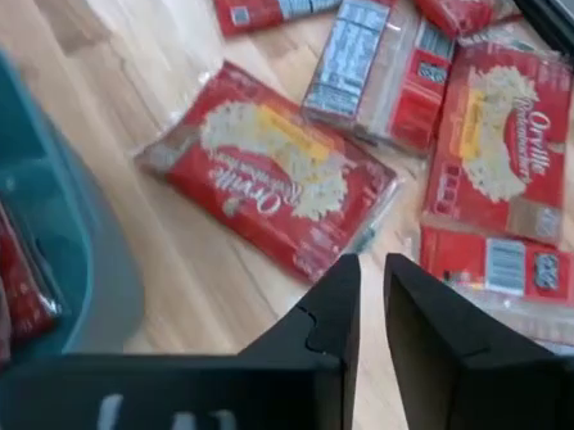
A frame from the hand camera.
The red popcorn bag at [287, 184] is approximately 9.3 cm in width.
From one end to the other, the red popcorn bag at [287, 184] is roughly 15.8 cm.
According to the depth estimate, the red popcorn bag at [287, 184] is 29.5 cm from the camera.
